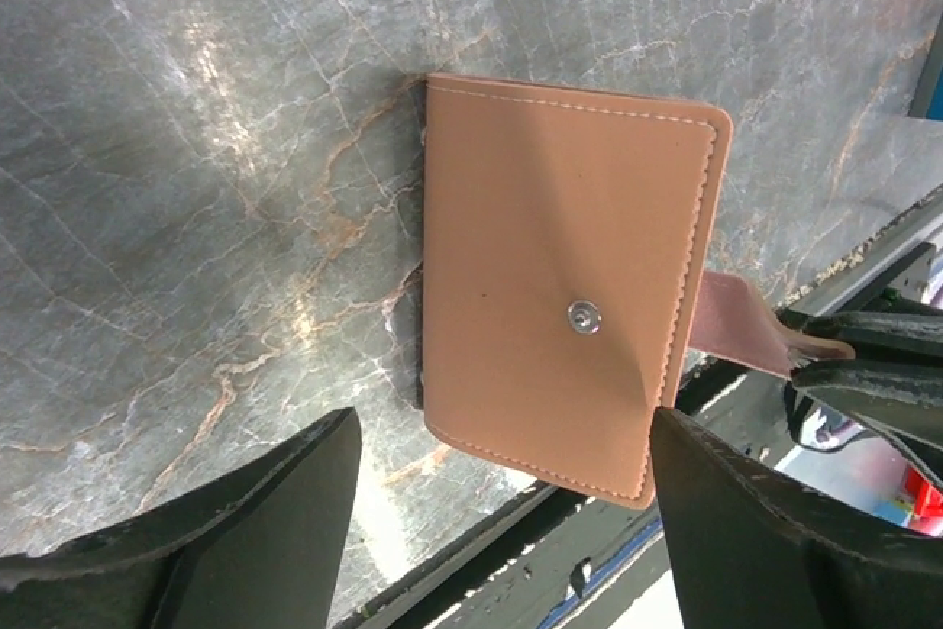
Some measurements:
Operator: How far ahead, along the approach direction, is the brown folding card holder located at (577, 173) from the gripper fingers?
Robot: 0.042 m
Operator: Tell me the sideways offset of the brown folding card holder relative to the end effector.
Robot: 0.017 m right
